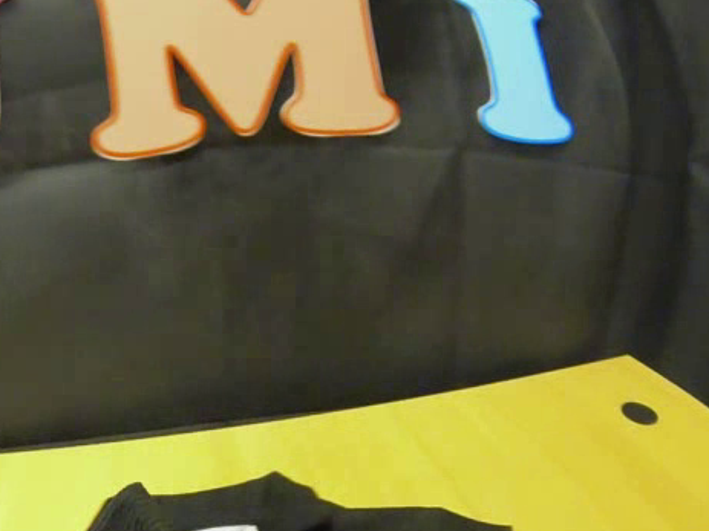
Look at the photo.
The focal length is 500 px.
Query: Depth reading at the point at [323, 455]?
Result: 42.8 centimeters
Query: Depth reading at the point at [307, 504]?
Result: 31.5 centimeters
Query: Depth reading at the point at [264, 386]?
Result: 50.5 centimeters
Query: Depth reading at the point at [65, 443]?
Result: 42.3 centimeters
